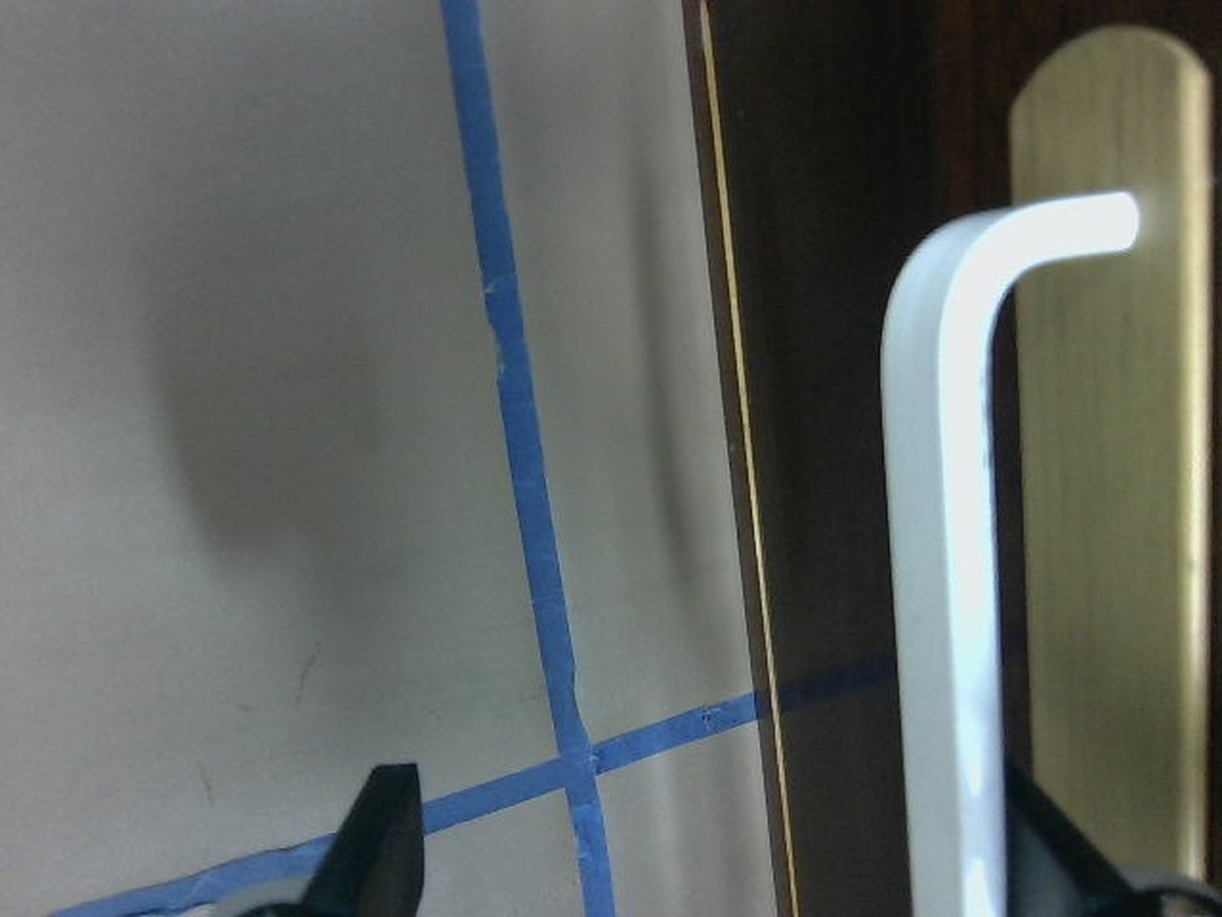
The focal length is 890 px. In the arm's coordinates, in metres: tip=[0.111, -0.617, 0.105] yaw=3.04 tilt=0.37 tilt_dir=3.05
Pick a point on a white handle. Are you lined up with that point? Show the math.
White handle: at (944, 574)
Where the gripper would land: (529, 622)
Gap right in the picture: about 0.024 m
Gap up in the picture: about 0.045 m
Picture right, in the arm's axes = (cos(yaw), sin(yaw)) = (cos(3.04), sin(3.04)) = (-0.995, 0.101)
Picture up, in the arm's axes = (-sin(yaw), cos(yaw)) = (-0.101, -0.995)
Move = gap right * picture right + gap up * picture up = 0.024 * (-0.995, 0.101) + 0.045 * (-0.101, -0.995) = (-0.028, -0.042) m
Goal = tip + move = (0.111, -0.617) + (-0.028, -0.042) = (0.083, -0.659) m
Length of the move = sqrt((-0.028)^2 + (-0.042)^2) = 0.050 m
Lined up (within 0.02 m)? 0.050 >= 0.02, so no
